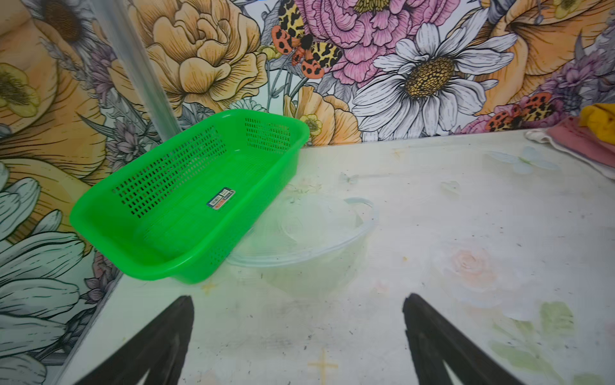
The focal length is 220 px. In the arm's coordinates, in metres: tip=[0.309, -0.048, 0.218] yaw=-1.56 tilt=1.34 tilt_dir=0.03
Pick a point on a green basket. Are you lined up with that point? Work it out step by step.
Green basket: at (152, 217)
Spot straight below the gripper: below the image
Gap right in the image ≈ -0.300 m
Gap up in the image ≈ 0.250 m
Image right, in the arm's axes = (cos(yaw), sin(yaw)) = (cos(-1.56), sin(-1.56)) = (0.011, -1.000)
Image up, in the arm's axes = (-sin(yaw), cos(yaw)) = (1.000, 0.011)
Move = gap right × image right + gap up × image up = -0.300 × (0.011, -1.000) + 0.250 × (1.000, 0.011) = (0.247, 0.303) m
Target = tip + move = (0.309, -0.048) + (0.247, 0.303) = (0.556, 0.255) m
Length of the move = √(0.247² + 0.303²) = 0.391 m
Lined up (within 0.02 m)? 0.391 ≥ 0.02, so no
